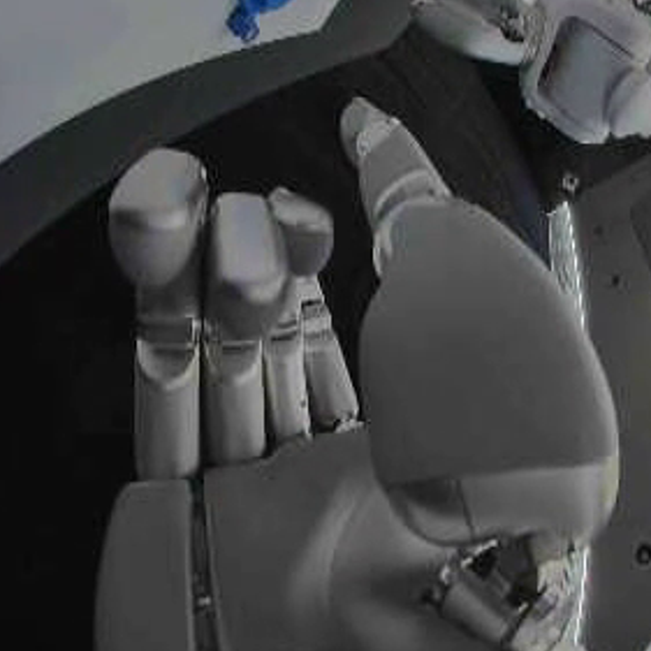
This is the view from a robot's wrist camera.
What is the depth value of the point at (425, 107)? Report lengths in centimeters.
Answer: 131.8 centimeters
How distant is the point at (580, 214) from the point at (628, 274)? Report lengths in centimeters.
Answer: 71.3 centimeters
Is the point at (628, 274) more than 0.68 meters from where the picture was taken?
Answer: yes
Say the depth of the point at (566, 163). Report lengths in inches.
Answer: 74.7 inches
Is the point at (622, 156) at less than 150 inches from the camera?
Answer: yes
